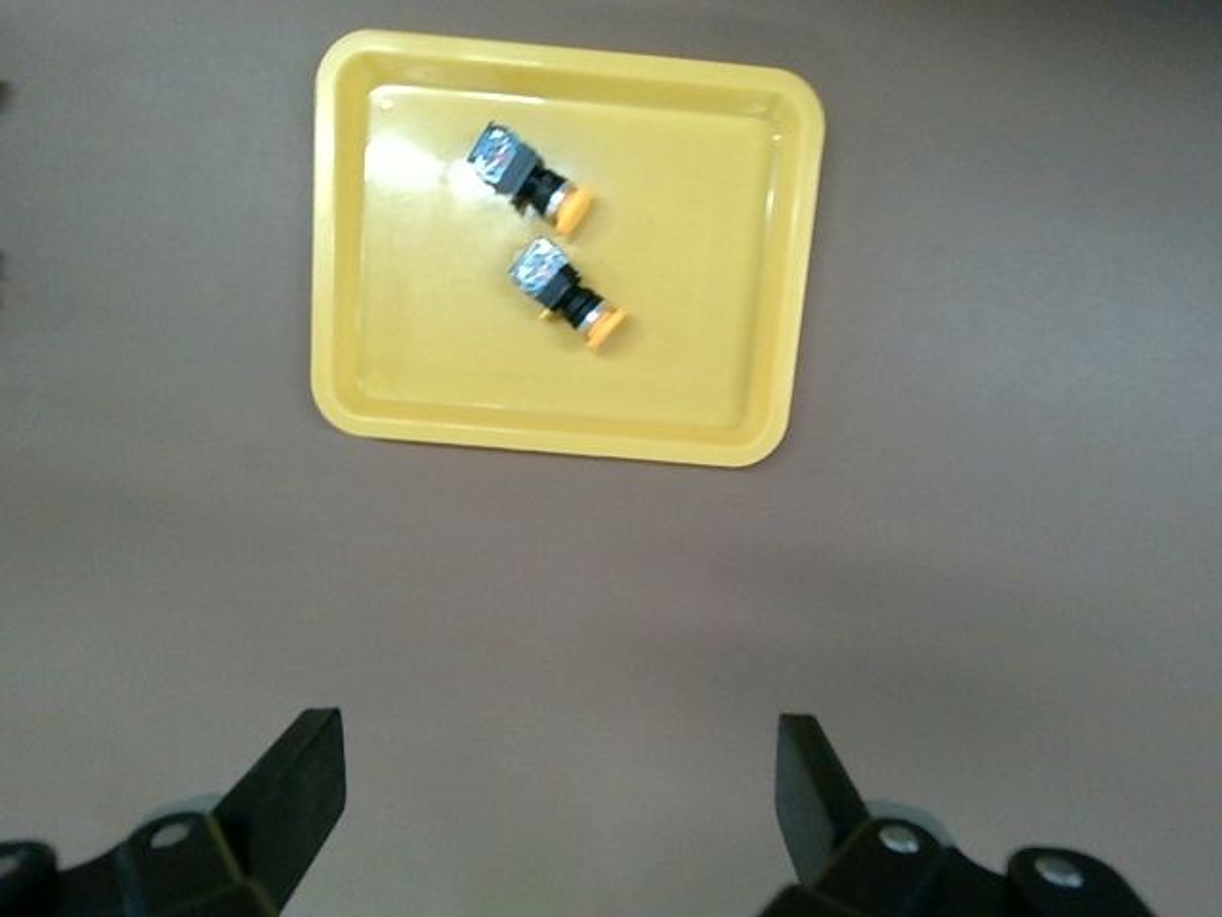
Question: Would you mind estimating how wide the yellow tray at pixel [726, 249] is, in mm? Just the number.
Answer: 334

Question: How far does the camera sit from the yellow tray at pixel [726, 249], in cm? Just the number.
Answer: 52.0

